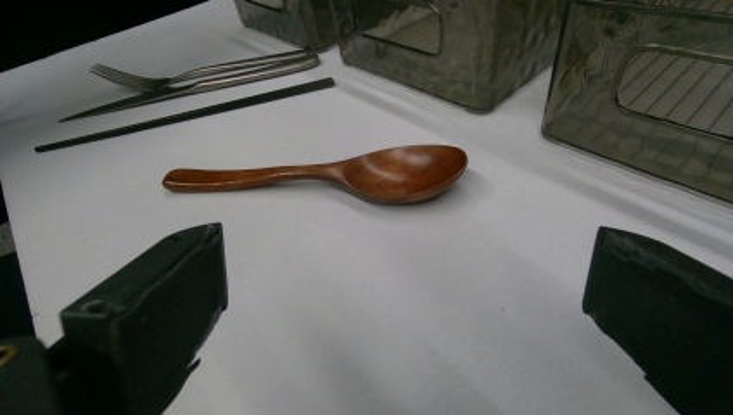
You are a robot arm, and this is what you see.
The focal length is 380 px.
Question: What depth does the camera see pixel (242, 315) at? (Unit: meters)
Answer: Approx. 0.166 meters

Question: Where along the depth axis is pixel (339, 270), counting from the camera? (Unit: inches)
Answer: Approx. 6.9 inches

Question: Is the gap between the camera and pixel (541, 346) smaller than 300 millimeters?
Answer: Yes

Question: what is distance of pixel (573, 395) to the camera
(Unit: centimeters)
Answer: Approx. 12.5 centimeters

